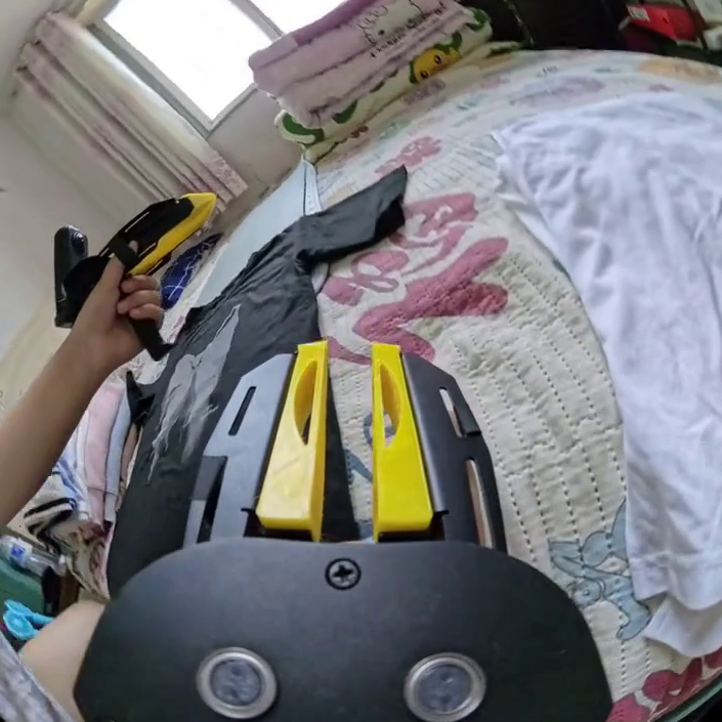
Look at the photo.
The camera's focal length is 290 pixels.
1. So how far away from us is the surface at (308,258) in this picture?
51.8cm
2. I'd like to know which is nearer the camera: the surface at (261,173) or the surface at (402,218).
The surface at (402,218)
3. how far away is the surface at (127,162) from the surface at (459,255)
285.8cm
4. What is the distance between the camera and the surface at (459,255)?
32.5cm
5. The surface at (166,171): more than 86cm from the lens or not? True or false?
True
6. How far apart, point to point, are the surface at (402,218) and the surface at (261,173)?
225.8cm
7. How far off is the surface at (294,309) from whoever took this picture?
46.1cm
8. What depth would a depth sensor at the camera report for the surface at (127,162)?
155.8cm
